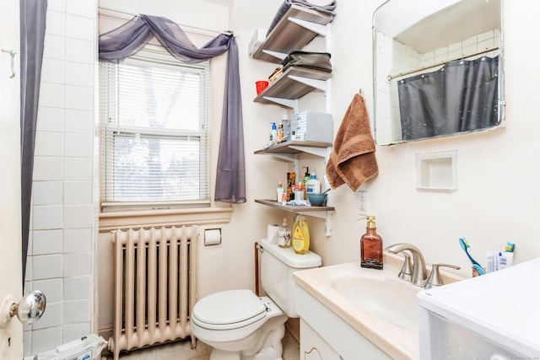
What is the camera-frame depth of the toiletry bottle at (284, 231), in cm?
173.0
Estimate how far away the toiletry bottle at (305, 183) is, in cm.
172.5
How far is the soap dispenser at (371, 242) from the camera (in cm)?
115.0
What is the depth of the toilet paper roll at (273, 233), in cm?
183.4
